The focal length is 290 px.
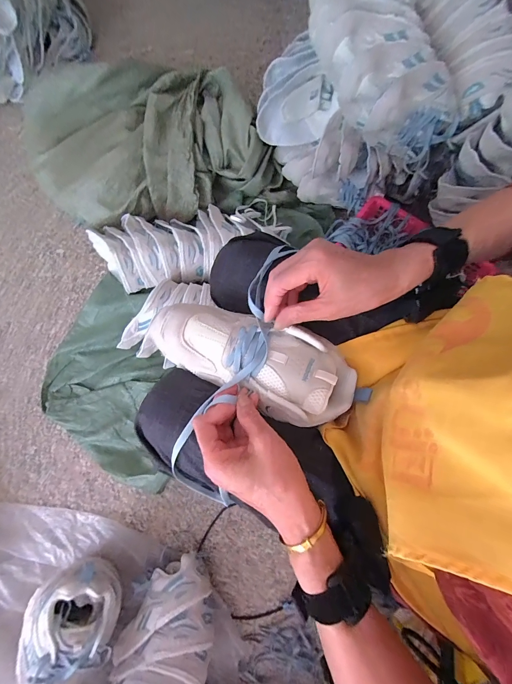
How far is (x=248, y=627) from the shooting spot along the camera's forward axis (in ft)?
2.18

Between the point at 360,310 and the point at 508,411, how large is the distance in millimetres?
151

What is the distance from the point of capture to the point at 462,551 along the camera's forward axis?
18.5 cm

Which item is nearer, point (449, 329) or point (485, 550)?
point (485, 550)

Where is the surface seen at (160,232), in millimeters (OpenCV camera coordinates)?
(-245, -277, 732)

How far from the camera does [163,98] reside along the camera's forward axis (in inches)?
28.04

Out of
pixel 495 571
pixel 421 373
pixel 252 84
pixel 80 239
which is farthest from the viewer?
pixel 252 84

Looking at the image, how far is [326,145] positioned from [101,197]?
1.854ft

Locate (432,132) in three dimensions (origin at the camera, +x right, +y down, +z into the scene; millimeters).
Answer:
(347, -414, 589)

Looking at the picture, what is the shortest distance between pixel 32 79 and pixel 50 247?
0.51 meters

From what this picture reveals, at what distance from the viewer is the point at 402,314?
0.35 m

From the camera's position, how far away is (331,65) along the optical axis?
0.58 m

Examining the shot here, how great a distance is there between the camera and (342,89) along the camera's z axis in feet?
1.95

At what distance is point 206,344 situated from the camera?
1.070 ft

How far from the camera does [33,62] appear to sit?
0.83 metres

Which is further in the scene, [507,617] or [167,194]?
[167,194]

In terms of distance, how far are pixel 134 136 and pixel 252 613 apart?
3.935 feet

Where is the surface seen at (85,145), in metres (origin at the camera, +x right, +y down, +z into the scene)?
(-0.430, -0.492, 0.720)

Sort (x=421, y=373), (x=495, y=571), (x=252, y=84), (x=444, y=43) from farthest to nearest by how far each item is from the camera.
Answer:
(x=252, y=84)
(x=444, y=43)
(x=421, y=373)
(x=495, y=571)

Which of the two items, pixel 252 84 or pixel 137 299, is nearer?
pixel 137 299

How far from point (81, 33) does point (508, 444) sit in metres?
1.45

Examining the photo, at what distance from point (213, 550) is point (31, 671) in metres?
0.36

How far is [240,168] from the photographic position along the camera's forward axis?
78.4 centimetres
